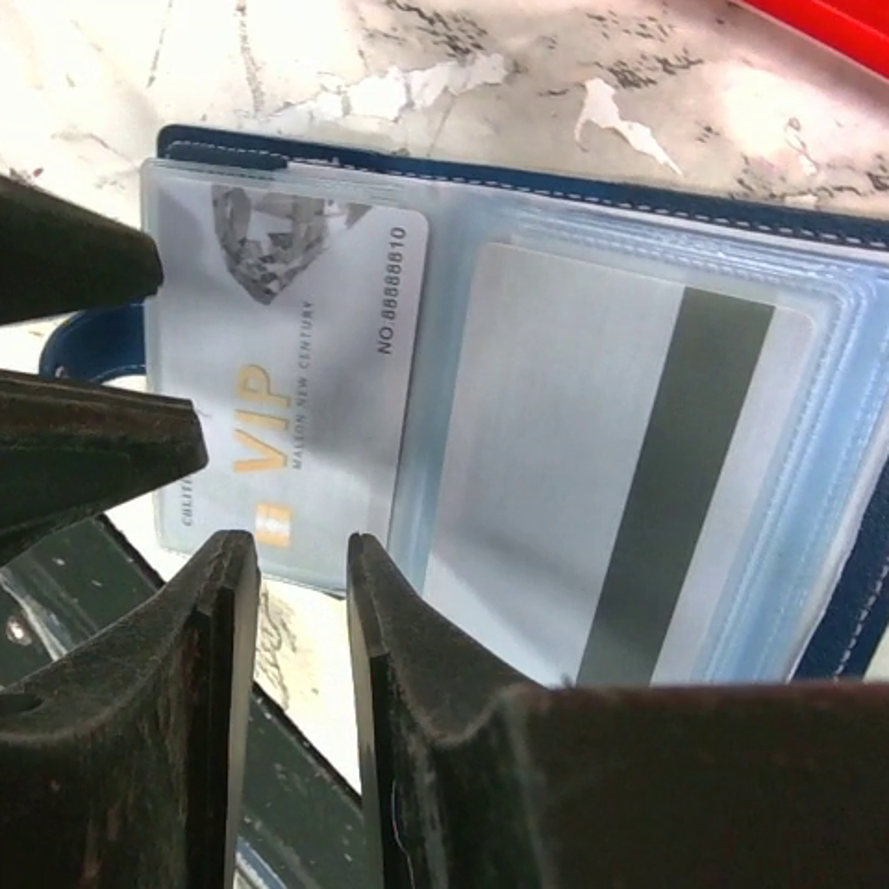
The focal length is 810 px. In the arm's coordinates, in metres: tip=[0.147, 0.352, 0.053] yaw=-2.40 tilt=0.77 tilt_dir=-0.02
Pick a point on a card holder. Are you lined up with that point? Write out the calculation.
Card holder: at (863, 304)
Going straight down, the gripper lands at: (372, 502)
Gap right in the image ~ 0.078 m
Gap up in the image ~ 0.050 m
Image right, in the arm's axes = (cos(yaw), sin(yaw)) = (cos(-2.40), sin(-2.40)) = (-0.737, -0.675)
Image up, in the arm's axes = (-sin(yaw), cos(yaw)) = (0.675, -0.737)
Move = gap right * image right + gap up * image up = 0.078 * (-0.737, -0.675) + 0.050 * (0.675, -0.737) = (-0.024, -0.089) m
New position = tip + move = (0.147, 0.352) + (-0.024, -0.089) = (0.123, 0.263) m
Length of the move = sqrt((-0.024)**2 + (-0.089)**2) = 0.092 m
Lined up (within 0.02 m)? 0.092 >= 0.02, so no
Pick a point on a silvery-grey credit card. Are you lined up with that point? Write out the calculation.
Silvery-grey credit card: at (280, 310)
Going straight down, the gripper lands at: (372, 502)
Gap right in the image ~ -0.017 m
Gap up in the image ~ 0.040 m
Image right, in the arm's axes = (cos(yaw), sin(yaw)) = (cos(-2.40), sin(-2.40)) = (-0.737, -0.675)
Image up, in the arm's axes = (-sin(yaw), cos(yaw)) = (0.675, -0.737)
Move = gap right * image right + gap up * image up = -0.017 * (-0.737, -0.675) + 0.040 * (0.675, -0.737) = (0.040, -0.018) m
New position = tip + move = (0.147, 0.352) + (0.040, -0.018) = (0.187, 0.334) m
Length of the move = sqrt(0.040**2 + (-0.018)**2) = 0.044 m
Lined up (within 0.02 m)? 0.044 >= 0.02, so no
